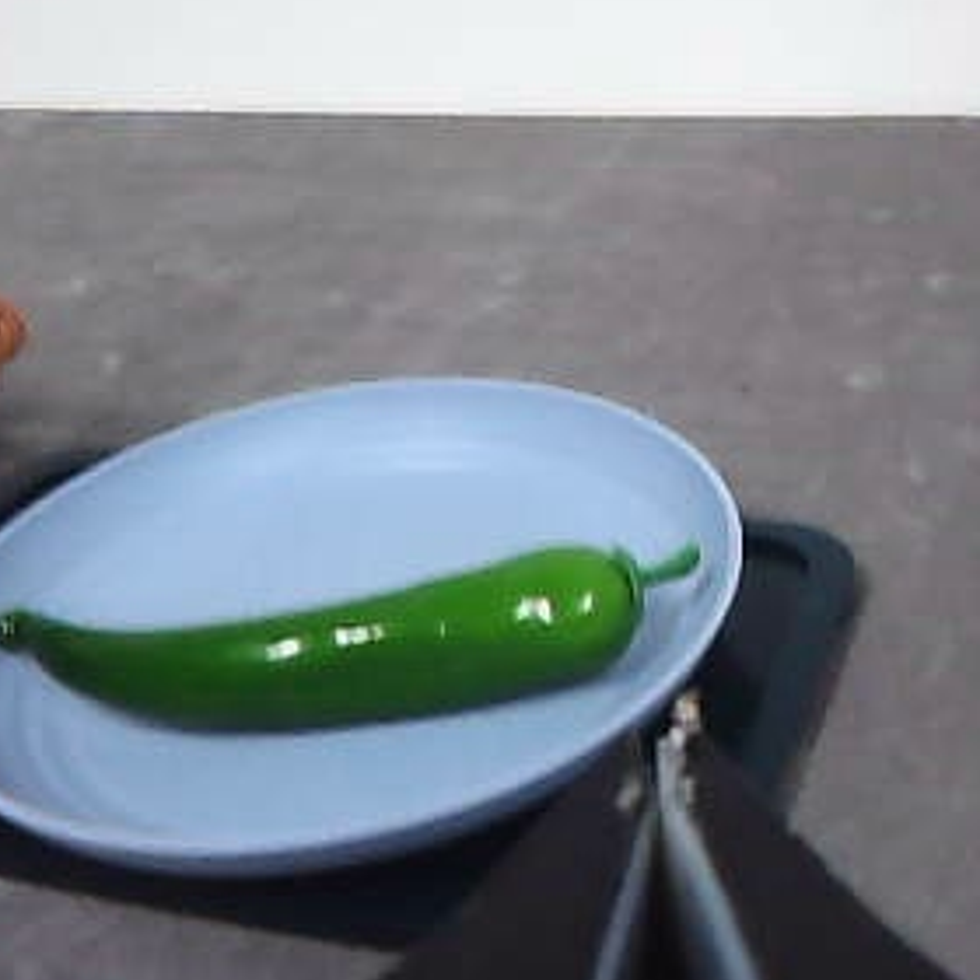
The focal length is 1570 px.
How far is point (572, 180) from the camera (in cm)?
71.0
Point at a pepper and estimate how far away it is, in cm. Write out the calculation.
Pixel: (526, 624)
Edges: (59, 681), (640, 613)
Size in the image = sqrt((640 - 59)**2 + (681 - 613)**2) = 585 px
True size ~ 13.8 cm
Depth = focal length * true size / size in the image = 1570 * 13.8 / 585 = 37.0 cm
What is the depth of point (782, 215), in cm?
65.3
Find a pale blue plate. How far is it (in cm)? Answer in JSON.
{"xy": [316, 495], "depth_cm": 45.8}
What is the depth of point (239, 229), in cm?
68.5
